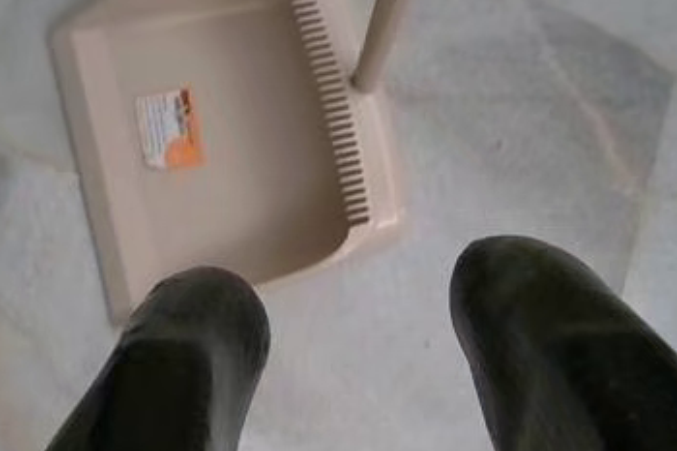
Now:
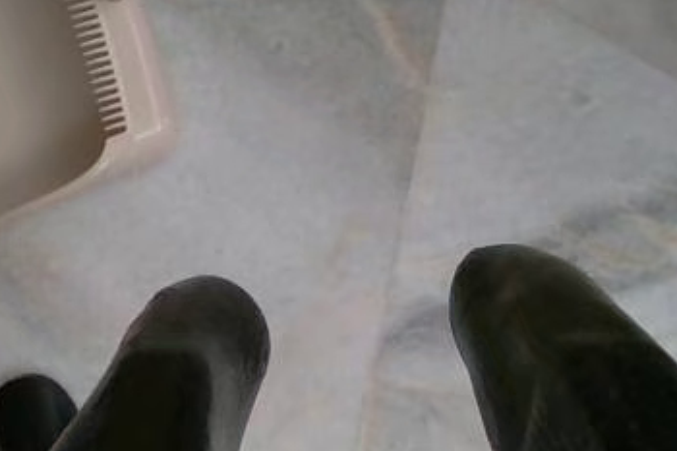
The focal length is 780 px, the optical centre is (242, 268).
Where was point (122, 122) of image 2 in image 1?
[366, 213]
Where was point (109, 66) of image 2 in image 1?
[356, 156]
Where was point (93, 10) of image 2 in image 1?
[345, 101]
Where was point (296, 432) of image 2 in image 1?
out of view
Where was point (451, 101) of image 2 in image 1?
[668, 211]
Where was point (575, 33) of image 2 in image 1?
out of view
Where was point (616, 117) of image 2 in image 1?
out of view
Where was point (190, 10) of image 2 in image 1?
[413, 103]
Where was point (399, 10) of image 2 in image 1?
[619, 117]
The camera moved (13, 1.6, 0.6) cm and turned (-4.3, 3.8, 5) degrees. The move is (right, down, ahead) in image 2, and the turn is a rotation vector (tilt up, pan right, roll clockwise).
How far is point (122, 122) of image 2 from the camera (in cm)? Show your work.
Same point in image 1: (366, 213)
Lens distortion: small
With the camera's turn undone = (366, 213) rotated by (4.3, -3.8, -5) degrees = (307, 146)
Parallax in x = 307 − 122 = 185 px
Pixels from centre = 307 − 242 = 65 px
Depth = (focal length × move right − pixels from centre × move ahead) ÷ parallax = (780 × 13 − 65 × 0.6) ÷ 185 = (10140 − 39) ÷ 185 = 10101 ÷ 185 = 54.6 cm
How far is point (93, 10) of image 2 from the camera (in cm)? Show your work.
Same point in image 1: (345, 101)
Lens distortion: small
With the camera's turn undone = (345, 101) rotated by (4.3, -3.8, -5) degrees = (277, 34)
Parallax in x = 277 − 93 = 184 px
Pixels from centre = 277 − 242 = 35 px
Depth = (focal length × move right − pixels from centre × move ahead) ÷ parallax = (780 × 13 − 35 × 0.6) ÷ 184 = (10140 − 21) ÷ 184 = 10119 ÷ 184 = 55.0 cm
